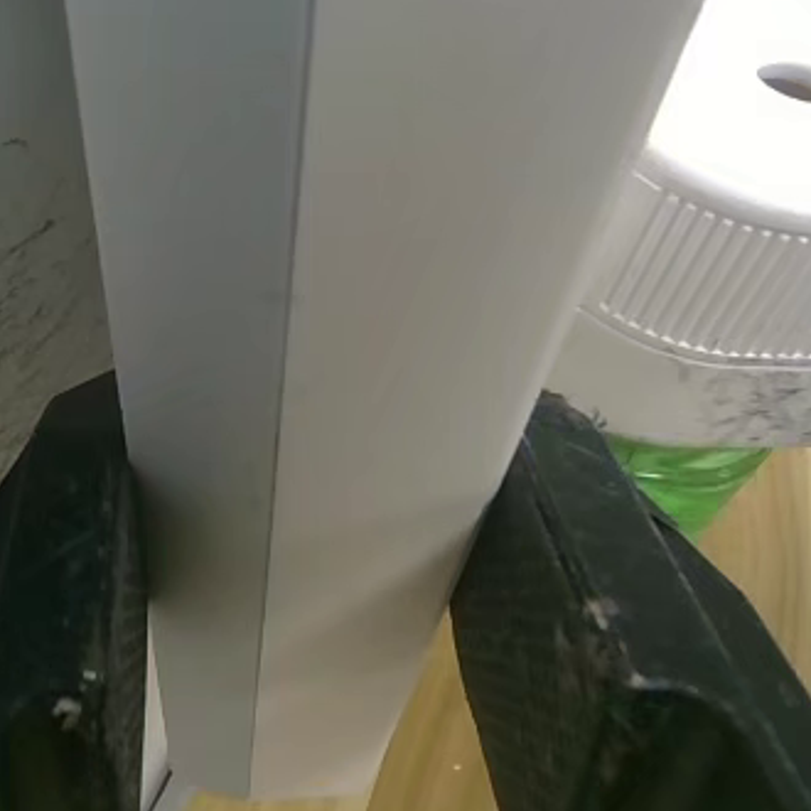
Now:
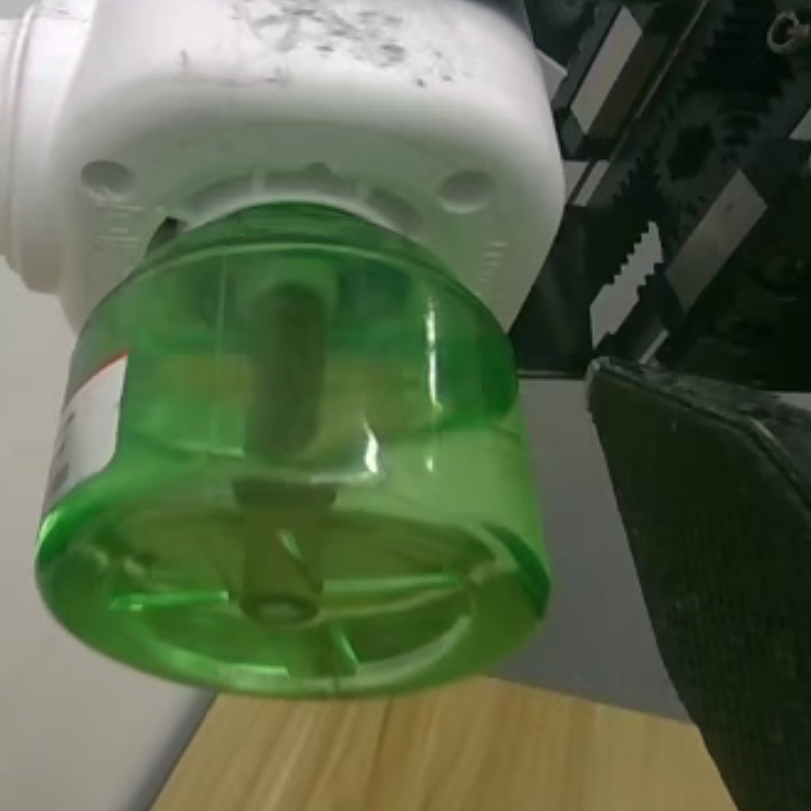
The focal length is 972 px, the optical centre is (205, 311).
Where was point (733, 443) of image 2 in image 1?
on the gripper
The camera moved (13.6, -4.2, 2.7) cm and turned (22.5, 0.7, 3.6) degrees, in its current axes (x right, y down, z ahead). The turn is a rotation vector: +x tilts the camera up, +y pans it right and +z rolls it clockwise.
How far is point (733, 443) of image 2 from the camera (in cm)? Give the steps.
In image 1: it moves with the camera, so can't triangulate
Estimated depth ≈ 7.6 cm
